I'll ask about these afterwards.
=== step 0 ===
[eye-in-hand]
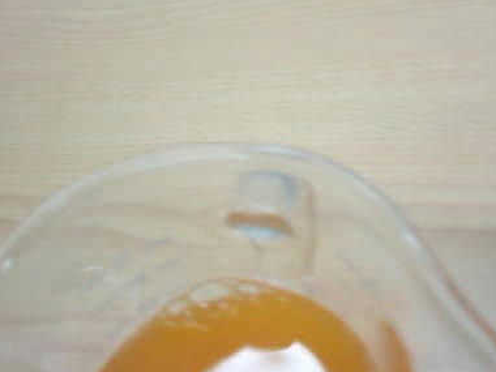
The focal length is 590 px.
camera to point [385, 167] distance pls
168 millimetres
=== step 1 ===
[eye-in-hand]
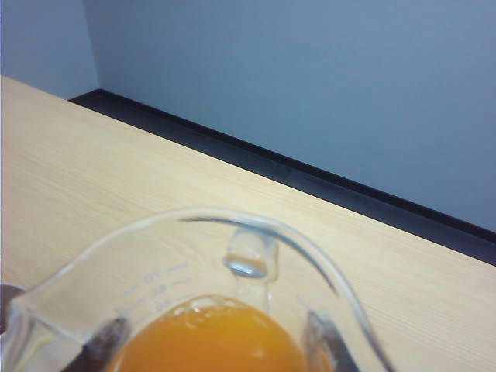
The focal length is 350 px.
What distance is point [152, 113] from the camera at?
2263 millimetres
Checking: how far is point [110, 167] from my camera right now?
582 millimetres
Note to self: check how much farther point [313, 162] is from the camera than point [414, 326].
1443 millimetres
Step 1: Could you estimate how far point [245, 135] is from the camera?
1939 millimetres
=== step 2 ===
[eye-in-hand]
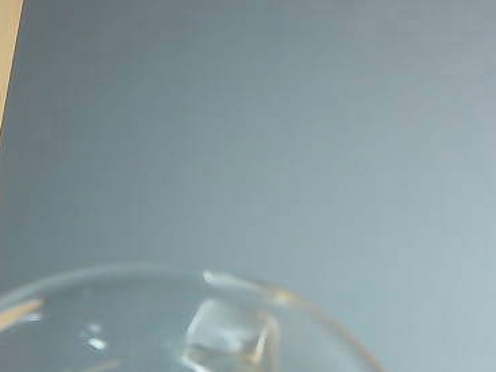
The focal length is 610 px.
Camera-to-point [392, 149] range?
611 millimetres
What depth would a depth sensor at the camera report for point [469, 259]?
607 millimetres
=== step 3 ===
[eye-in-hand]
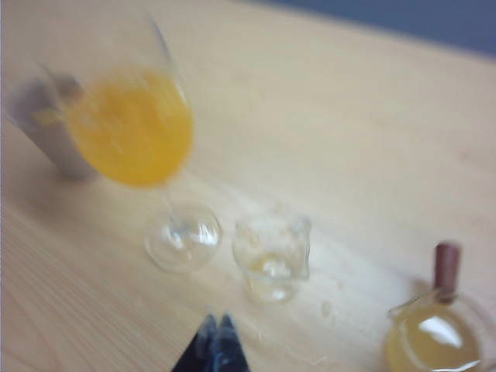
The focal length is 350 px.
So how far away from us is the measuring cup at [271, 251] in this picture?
338 millimetres
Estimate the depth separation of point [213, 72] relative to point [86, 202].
127 millimetres
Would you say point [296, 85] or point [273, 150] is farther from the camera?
point [296, 85]
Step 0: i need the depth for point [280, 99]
201 millimetres
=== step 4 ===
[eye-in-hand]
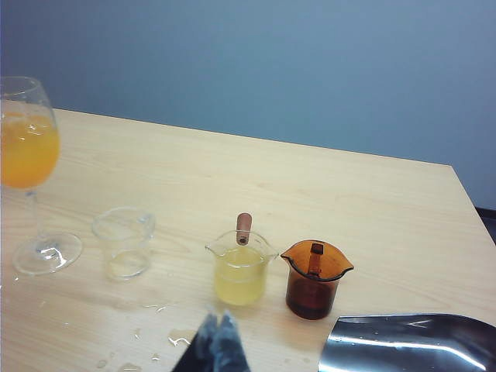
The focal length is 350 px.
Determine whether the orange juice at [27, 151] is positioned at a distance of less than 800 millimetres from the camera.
yes
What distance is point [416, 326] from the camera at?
329 millimetres
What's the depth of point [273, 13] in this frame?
1632 millimetres
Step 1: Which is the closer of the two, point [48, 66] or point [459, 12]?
point [459, 12]
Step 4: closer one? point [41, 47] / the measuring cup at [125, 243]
the measuring cup at [125, 243]
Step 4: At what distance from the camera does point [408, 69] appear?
1673 millimetres
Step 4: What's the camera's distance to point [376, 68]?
1699 millimetres
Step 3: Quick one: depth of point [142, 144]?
210 millimetres
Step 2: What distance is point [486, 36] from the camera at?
619 millimetres
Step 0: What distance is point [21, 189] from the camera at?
192 millimetres
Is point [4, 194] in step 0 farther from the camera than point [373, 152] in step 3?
no
